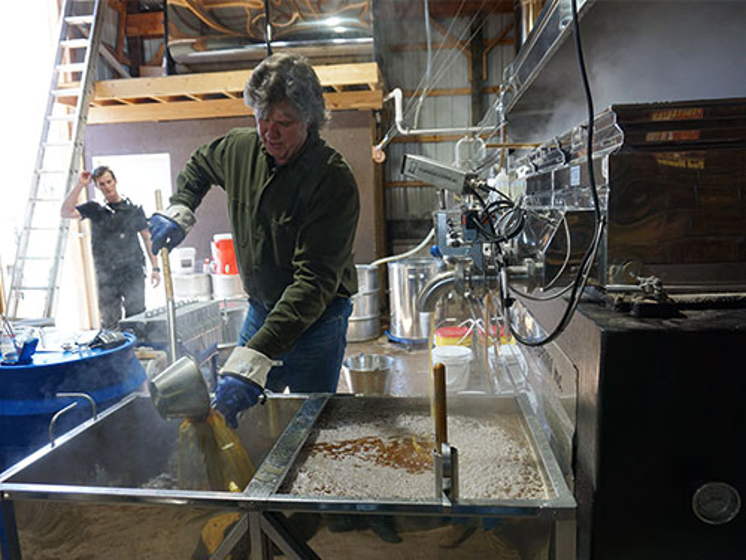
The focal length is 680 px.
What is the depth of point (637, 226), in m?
1.593
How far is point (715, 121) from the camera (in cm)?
155.6
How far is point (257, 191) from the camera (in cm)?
255.9
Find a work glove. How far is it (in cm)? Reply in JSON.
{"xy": [242, 383], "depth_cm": 191.2}
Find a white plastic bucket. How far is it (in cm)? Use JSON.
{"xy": [454, 365], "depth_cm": 390.0}
